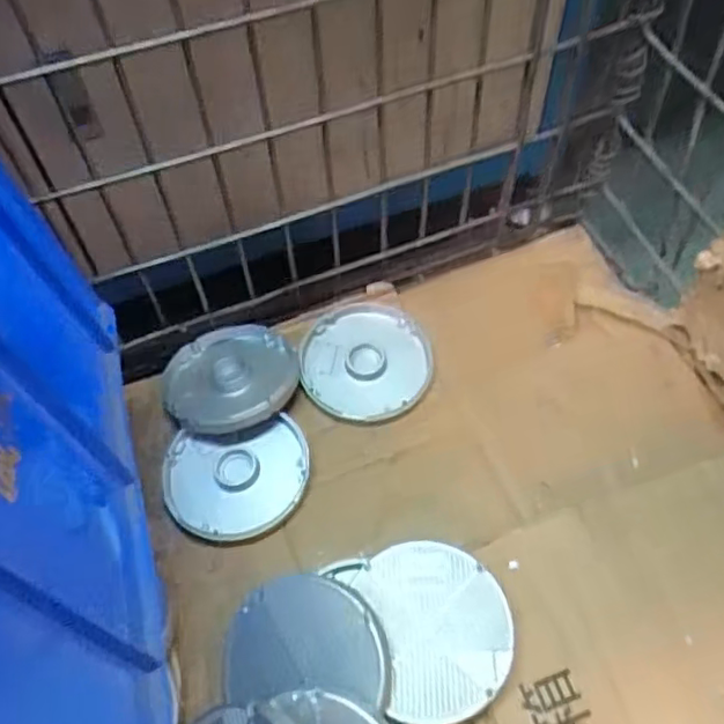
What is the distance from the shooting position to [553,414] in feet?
2.365

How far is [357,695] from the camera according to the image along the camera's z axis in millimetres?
522

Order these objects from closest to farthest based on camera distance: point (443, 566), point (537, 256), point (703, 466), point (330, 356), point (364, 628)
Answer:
point (364, 628) < point (443, 566) < point (703, 466) < point (330, 356) < point (537, 256)

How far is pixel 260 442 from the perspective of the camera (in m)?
0.689

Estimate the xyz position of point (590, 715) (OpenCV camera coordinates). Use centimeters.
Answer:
(18.5, 28.6, 55.9)

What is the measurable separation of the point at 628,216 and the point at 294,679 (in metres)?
0.658

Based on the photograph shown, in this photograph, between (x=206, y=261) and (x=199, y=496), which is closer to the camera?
(x=199, y=496)

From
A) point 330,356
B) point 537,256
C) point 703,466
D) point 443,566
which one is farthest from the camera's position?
point 537,256

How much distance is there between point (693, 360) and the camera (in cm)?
73.4

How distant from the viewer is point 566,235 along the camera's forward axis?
2.757ft

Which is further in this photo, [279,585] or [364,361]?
[364,361]

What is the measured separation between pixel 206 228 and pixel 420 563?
0.432 meters

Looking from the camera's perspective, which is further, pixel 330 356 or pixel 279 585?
pixel 330 356

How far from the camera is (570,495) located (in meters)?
0.647

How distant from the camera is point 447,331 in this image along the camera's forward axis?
0.766 metres

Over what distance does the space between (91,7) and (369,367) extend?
16.25 inches

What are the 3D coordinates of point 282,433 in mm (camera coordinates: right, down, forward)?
(-80, 71, 695)

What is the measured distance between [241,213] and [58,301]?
36.2cm

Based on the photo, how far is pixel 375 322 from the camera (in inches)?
30.35

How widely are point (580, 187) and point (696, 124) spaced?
0.204 meters

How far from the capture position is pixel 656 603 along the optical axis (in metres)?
0.598

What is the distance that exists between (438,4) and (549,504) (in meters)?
0.447

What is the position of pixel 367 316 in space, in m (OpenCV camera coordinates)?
(0.006, -0.051, 0.778)
